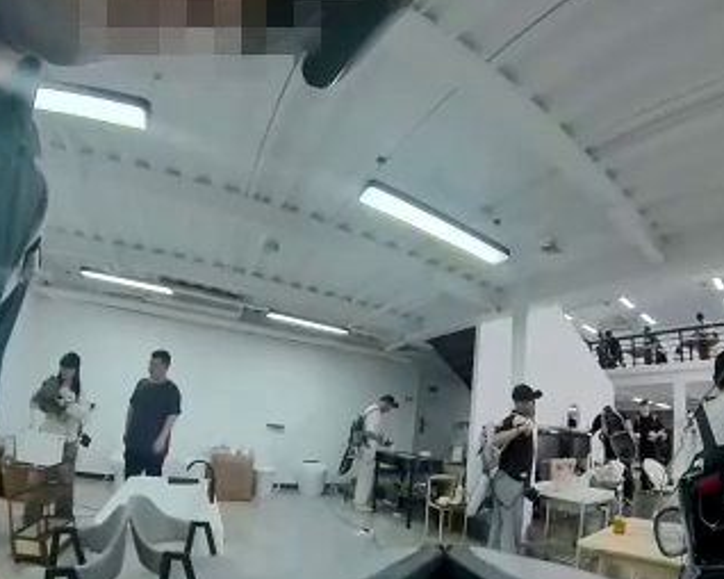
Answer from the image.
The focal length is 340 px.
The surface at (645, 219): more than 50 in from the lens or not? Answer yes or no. Yes
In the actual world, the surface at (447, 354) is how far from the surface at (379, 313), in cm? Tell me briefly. The Euclidean distance from the surface at (447, 354) to the surface at (379, 313) measures 109.7 cm.
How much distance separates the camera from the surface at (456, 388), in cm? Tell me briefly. The surface at (456, 388) appears at a camera distance of 459.8 cm.
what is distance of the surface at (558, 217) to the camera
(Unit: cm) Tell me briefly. From where the picture was taken, the surface at (558, 217) is about 240.1 cm away.
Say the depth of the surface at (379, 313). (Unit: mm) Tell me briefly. From where the picture was taken, the surface at (379, 313) is about 4802 mm away.
